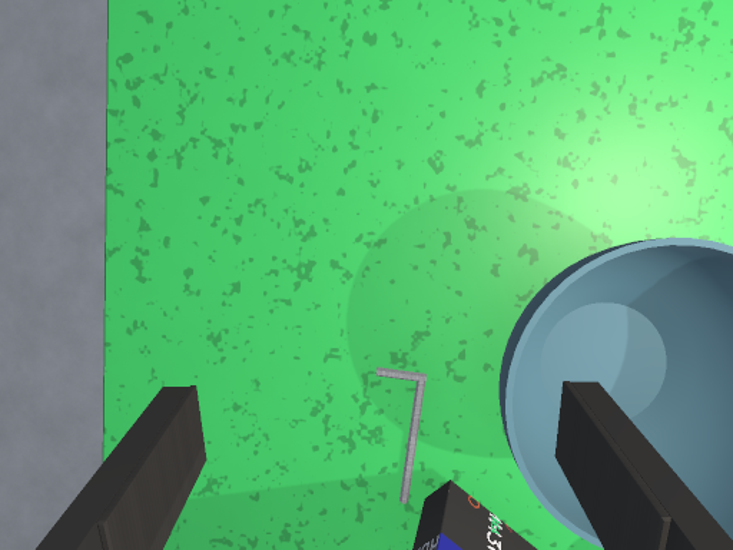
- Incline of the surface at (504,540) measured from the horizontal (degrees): 65
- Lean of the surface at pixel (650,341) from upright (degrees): 90
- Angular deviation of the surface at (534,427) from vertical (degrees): 37
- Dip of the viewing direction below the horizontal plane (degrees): 85
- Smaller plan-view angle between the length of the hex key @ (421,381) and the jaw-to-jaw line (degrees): 81
